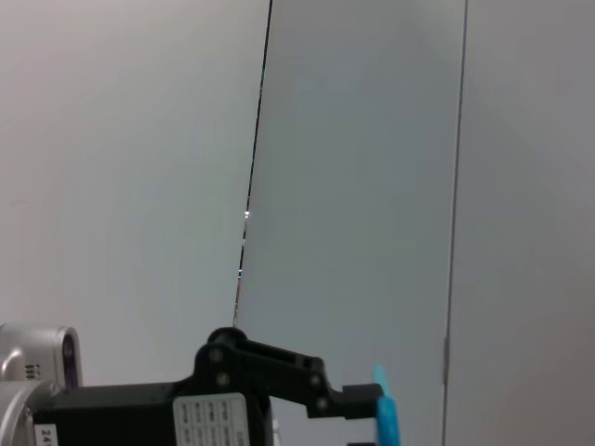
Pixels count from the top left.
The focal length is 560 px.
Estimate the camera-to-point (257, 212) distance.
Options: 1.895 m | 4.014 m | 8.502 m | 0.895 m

0.895 m

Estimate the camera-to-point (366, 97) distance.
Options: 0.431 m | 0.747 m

0.747 m

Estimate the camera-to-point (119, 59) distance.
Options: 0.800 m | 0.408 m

0.800 m

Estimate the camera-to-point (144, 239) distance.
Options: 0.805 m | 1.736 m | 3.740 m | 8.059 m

0.805 m

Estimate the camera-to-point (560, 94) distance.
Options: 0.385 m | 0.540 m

0.540 m

